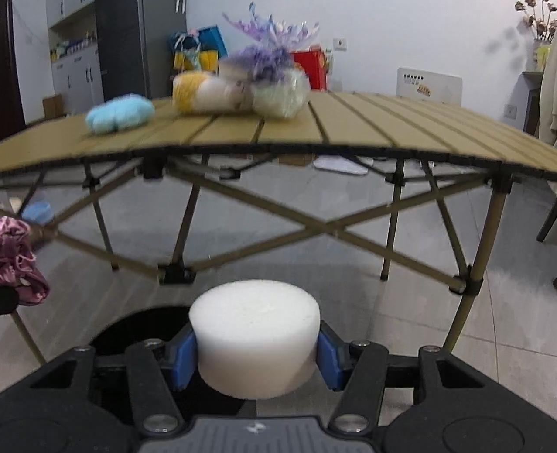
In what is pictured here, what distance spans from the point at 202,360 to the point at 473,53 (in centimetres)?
227.9

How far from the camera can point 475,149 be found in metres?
0.27

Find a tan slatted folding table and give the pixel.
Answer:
(343, 124)

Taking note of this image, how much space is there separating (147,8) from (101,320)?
7.143 ft

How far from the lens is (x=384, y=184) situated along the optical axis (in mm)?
1562

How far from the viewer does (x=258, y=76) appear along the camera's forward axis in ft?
1.02

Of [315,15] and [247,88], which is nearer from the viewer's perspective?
[247,88]

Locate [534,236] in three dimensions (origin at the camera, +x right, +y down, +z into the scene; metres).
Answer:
(1.152, 0.017, 1.119)

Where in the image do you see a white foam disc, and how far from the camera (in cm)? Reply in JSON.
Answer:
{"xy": [254, 329], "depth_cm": 10.9}

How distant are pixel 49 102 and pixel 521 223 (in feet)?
13.65

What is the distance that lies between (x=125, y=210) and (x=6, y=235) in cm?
131.9

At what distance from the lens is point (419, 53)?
174.7cm

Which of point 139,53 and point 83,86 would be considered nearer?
point 139,53

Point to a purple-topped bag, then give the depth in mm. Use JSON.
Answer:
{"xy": [278, 84], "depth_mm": 318}

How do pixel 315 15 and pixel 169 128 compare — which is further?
pixel 315 15

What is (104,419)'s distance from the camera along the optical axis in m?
0.05

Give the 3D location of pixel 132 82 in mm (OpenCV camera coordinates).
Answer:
(-1050, -1090, 2059)

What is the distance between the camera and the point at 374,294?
83.8 centimetres

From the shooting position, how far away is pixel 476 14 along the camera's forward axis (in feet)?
4.74

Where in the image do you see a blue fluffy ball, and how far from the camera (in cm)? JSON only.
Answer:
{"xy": [119, 111], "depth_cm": 35.0}

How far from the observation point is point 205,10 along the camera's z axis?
2.13 m
